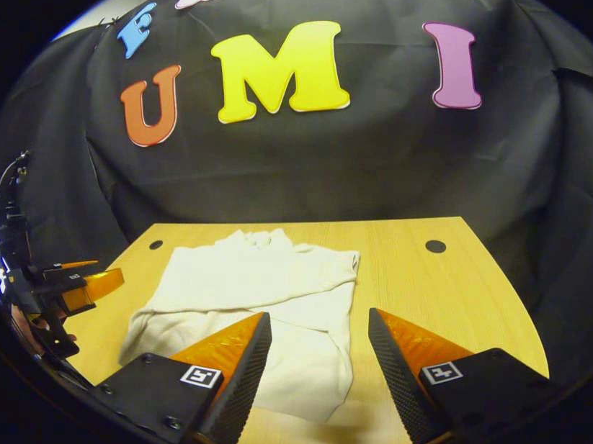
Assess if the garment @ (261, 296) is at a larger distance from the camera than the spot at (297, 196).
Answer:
No
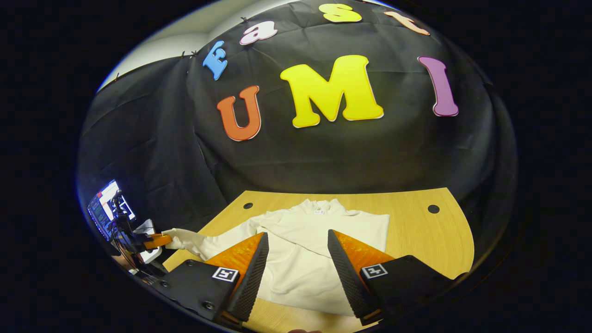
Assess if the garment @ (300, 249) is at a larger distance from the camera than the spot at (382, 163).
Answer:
No
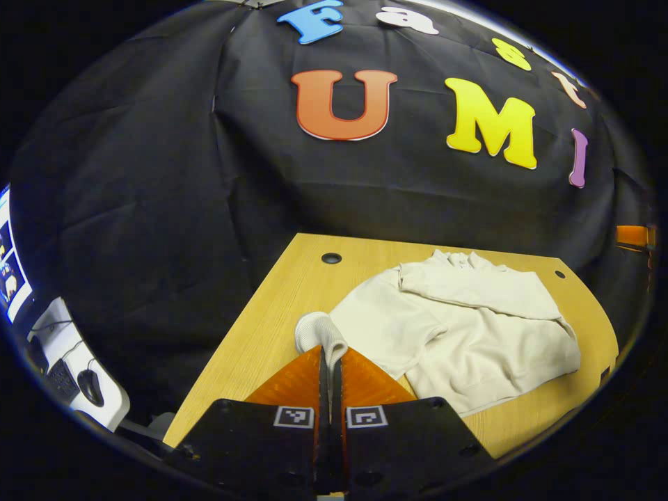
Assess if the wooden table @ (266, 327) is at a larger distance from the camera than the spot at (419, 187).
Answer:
No
